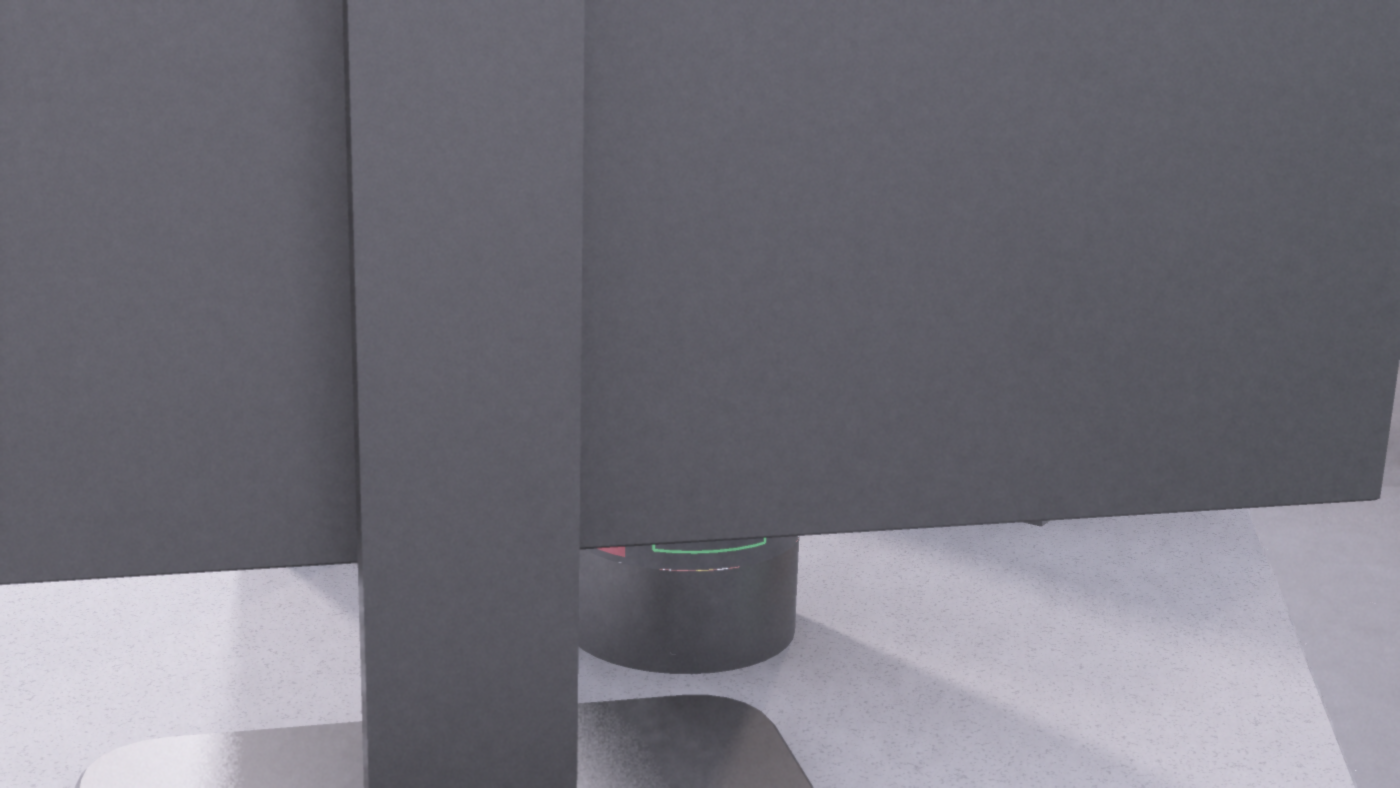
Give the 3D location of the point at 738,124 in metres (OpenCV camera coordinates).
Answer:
(0.010, -0.070, 0.467)

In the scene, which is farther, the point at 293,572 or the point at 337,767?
the point at 293,572

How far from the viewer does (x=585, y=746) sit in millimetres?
569

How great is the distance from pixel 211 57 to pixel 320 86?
0.087 feet

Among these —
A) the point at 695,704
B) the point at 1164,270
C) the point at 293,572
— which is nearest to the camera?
the point at 1164,270

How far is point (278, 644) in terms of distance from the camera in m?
0.661

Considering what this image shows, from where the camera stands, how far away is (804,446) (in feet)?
1.631

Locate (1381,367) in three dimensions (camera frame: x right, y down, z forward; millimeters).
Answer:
(204, -8, 535)

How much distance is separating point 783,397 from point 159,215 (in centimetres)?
17.0

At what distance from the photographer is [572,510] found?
1.501 feet

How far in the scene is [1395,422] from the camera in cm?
312.0

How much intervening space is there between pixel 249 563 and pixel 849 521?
16.5 centimetres

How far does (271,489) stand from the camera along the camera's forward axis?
18.28 inches

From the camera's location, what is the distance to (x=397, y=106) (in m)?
0.419

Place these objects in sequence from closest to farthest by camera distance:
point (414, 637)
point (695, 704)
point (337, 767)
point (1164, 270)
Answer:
point (414, 637), point (1164, 270), point (337, 767), point (695, 704)

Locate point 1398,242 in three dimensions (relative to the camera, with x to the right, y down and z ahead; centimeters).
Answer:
(20.5, -4.4, 52.5)

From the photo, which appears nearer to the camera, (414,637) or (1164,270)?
(414,637)

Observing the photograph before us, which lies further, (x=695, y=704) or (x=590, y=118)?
(x=695, y=704)

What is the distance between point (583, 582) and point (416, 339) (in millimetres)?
238

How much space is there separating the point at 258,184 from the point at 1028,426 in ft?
0.733

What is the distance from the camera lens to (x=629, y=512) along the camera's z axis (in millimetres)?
490

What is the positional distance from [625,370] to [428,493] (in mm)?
65

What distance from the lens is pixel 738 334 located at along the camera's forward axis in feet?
1.585
